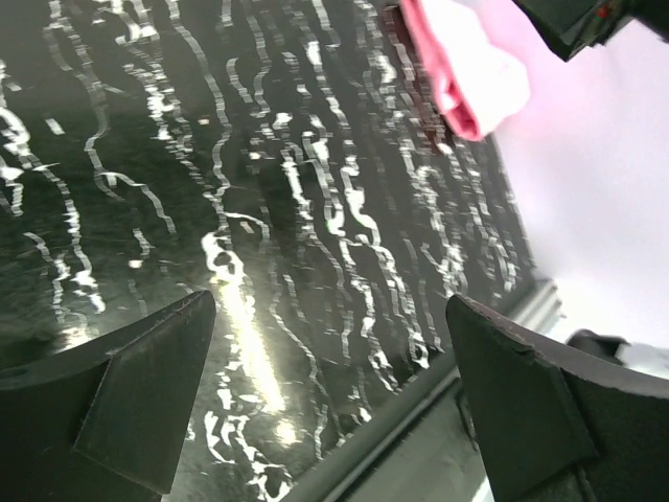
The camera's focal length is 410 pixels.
[request] What distance is the spot at (405, 27) from the camera at? (in centimetres)
[reply] around 56.5 centimeters
[request] Okay, the spot at (352, 164) versus the spot at (504, 55): which one's closer to the camera?
[reply] the spot at (352, 164)
[request] Of the spot at (211, 455) and the spot at (275, 333), which has the smaller depth?
[reply] the spot at (211, 455)
[request] Let me know the depth of the spot at (417, 313). (in centimetres)
[reply] around 45.7 centimeters
